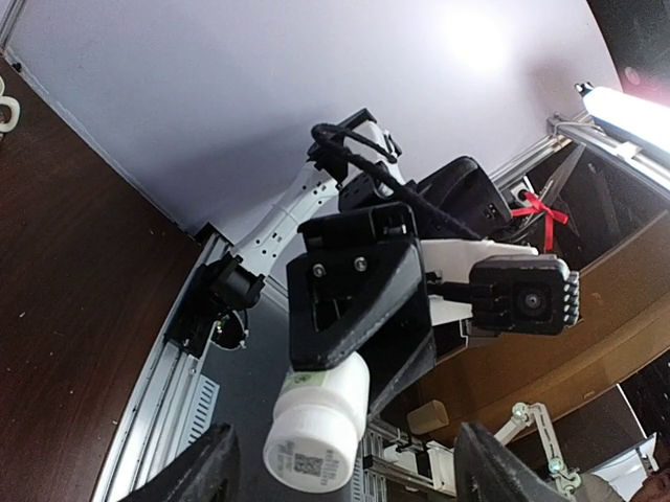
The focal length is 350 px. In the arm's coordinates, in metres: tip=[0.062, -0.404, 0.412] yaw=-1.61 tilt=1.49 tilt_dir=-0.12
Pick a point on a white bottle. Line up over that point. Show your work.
White bottle: pixel (317, 431)
Spot straight below the gripper: (348, 443)
Offset right in the image ≈ -0.014 m
Offset up in the image ≈ -0.003 m
Image right, in the arm's axes = (cos(yaw), sin(yaw)) = (cos(-1.61), sin(-1.61)) = (-0.039, -0.999)
Image up, in the arm's axes = (-sin(yaw), cos(yaw)) = (0.999, -0.039)
Move = offset right · image right + offset up · image up = -0.014 · (-0.039, -0.999) + (-0.003) · (0.999, -0.039) = (-0.002, 0.014) m
New position = tip + move = (0.062, -0.404) + (-0.002, 0.014) = (0.060, -0.390) m
Distance to move = √((-0.002)² + 0.014²) = 0.014 m
Already lined up (within 0.02 m)? 0.014 < 0.02, so yes
